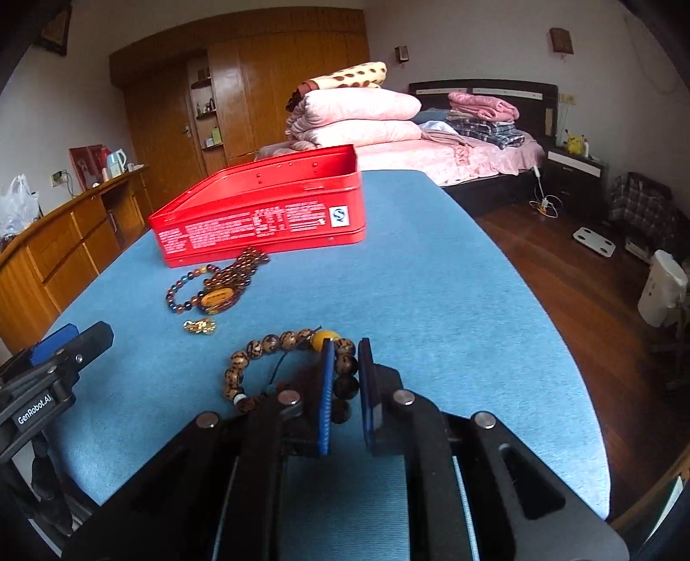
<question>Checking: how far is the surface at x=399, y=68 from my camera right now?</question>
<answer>102in.</answer>
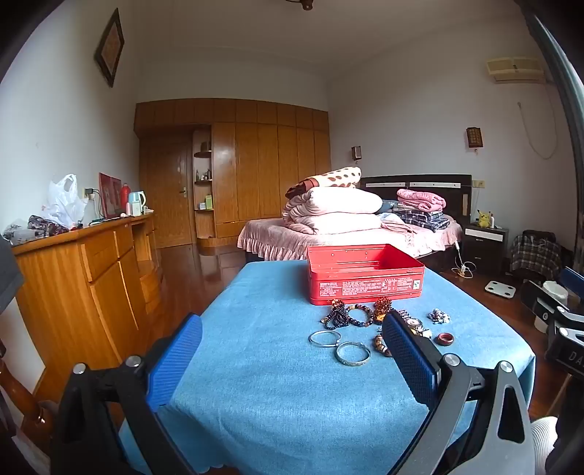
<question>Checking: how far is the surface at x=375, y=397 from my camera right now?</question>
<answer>8in.</answer>
